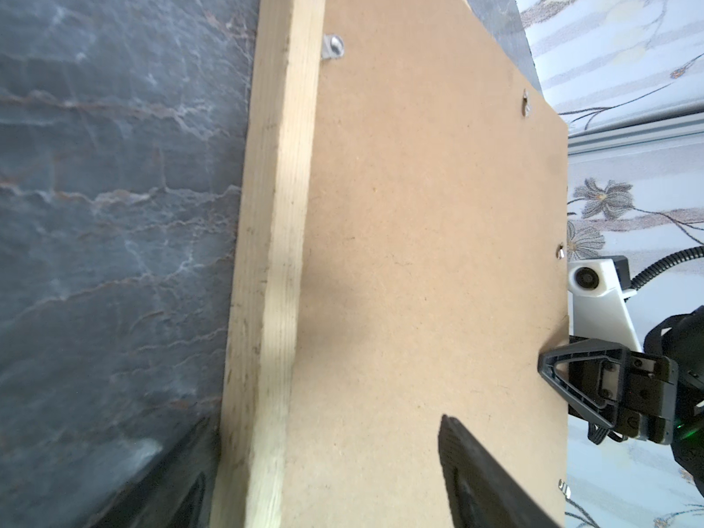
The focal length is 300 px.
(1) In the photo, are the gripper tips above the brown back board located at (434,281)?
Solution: nope
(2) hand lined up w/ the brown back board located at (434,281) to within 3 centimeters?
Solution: nope
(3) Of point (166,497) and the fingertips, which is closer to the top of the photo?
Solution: the fingertips
